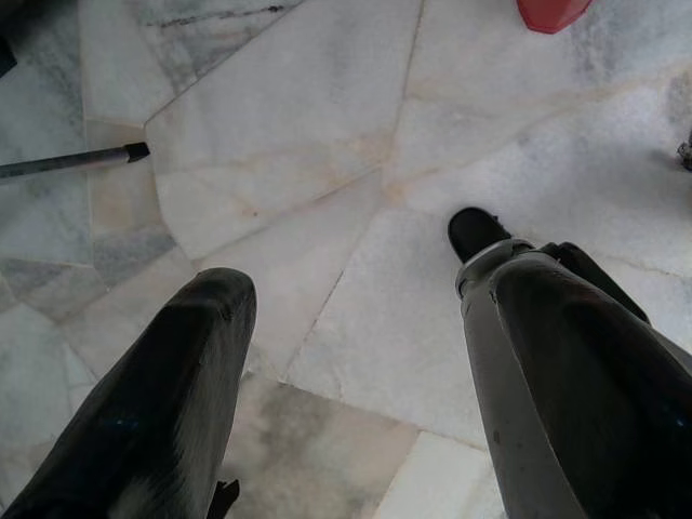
The spot at pixel (172, 125) lies at roughly 662 mm from the camera.
The distance from the camera to the spot at pixel (546, 89) is 552 mm.
As for the spot at pixel (387, 217) and the spot at pixel (300, 496), the farther away is the spot at pixel (300, 496).
As the crow flies, the spot at pixel (380, 236) to the spot at pixel (300, 496) is 443 mm.
